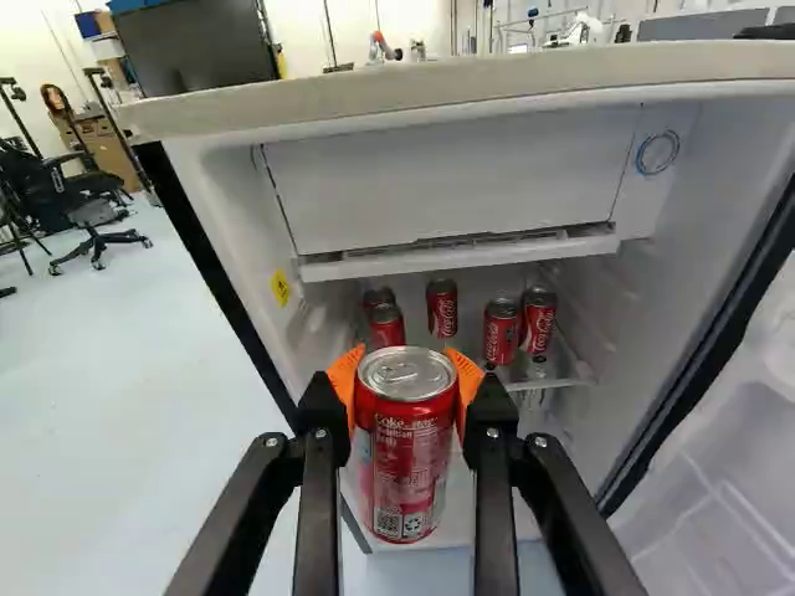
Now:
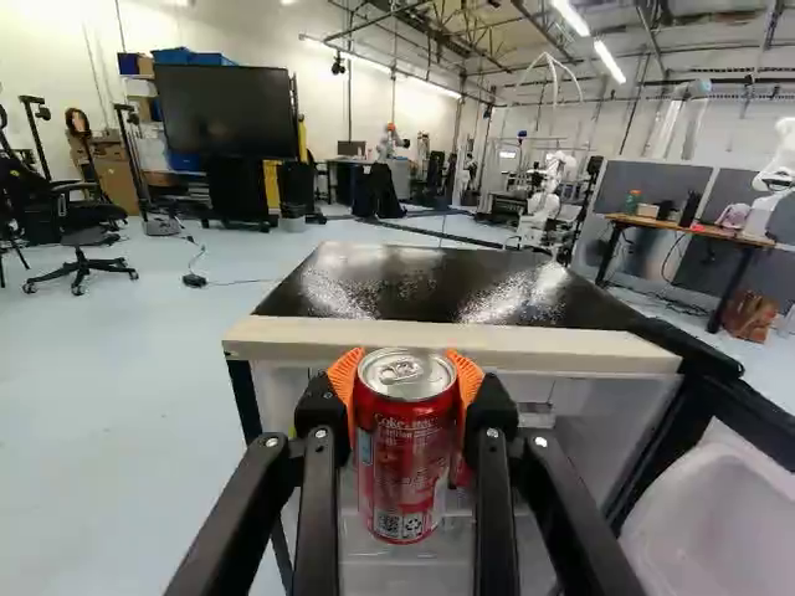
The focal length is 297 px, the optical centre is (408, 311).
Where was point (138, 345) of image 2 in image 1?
[163, 304]
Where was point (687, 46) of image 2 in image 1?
out of view
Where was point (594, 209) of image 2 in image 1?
hidden
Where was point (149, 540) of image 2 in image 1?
[201, 466]
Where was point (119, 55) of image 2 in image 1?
[77, 16]
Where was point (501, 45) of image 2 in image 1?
out of view
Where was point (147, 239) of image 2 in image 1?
[154, 209]
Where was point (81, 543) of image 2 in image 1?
[137, 477]
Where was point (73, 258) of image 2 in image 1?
[88, 236]
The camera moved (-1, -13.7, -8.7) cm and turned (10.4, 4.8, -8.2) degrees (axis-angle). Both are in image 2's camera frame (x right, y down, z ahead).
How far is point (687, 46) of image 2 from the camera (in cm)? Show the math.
In image 1: out of view, so can't triangulate
Depth by eye ≈ 525.4 cm
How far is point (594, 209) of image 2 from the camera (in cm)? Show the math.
In image 1: hidden, so can't triangulate
Depth by eye ≈ 300.7 cm
